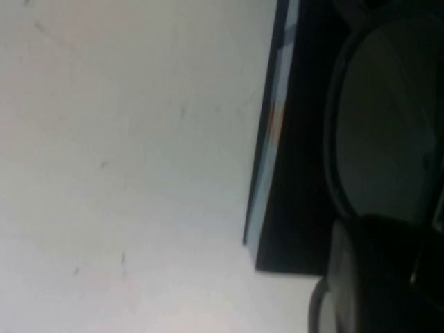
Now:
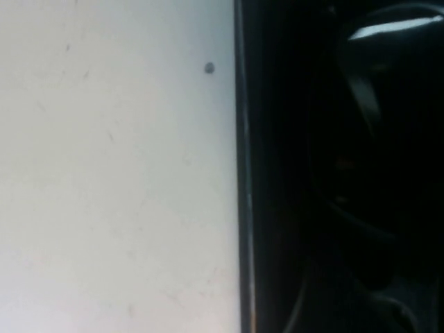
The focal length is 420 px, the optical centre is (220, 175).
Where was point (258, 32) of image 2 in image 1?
out of view
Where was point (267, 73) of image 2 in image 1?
out of view
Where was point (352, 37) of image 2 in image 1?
out of view
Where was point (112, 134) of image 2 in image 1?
out of view
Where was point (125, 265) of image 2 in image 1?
[183, 84]
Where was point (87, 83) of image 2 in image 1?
out of view
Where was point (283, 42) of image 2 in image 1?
out of view
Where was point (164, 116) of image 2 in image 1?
out of view
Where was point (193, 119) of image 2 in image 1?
out of view
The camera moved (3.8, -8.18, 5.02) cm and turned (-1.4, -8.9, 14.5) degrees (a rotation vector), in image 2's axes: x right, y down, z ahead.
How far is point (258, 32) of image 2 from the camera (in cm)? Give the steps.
Match in image 1: out of view, so can't triangulate
Depth by eye ~ 13.3 cm
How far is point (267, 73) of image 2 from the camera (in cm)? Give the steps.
Match in image 1: out of view, so can't triangulate
Depth by eye ~ 13.5 cm
